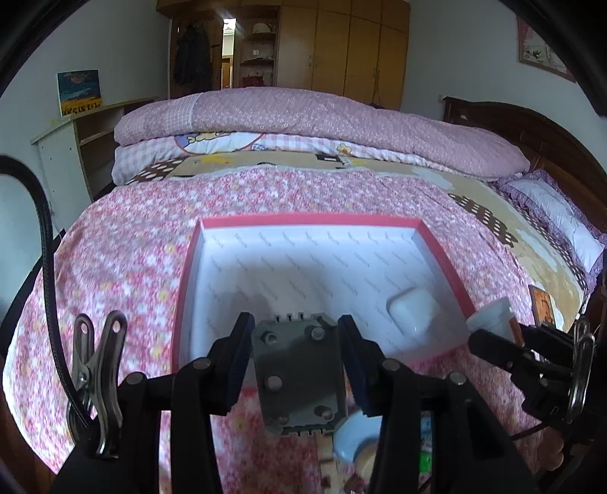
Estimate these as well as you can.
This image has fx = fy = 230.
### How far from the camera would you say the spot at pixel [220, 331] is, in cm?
18.6 centimetres.

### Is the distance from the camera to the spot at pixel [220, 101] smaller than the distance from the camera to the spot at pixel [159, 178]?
Nope.

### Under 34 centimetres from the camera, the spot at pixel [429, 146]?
Nope.

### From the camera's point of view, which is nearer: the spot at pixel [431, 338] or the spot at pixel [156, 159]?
The spot at pixel [431, 338].

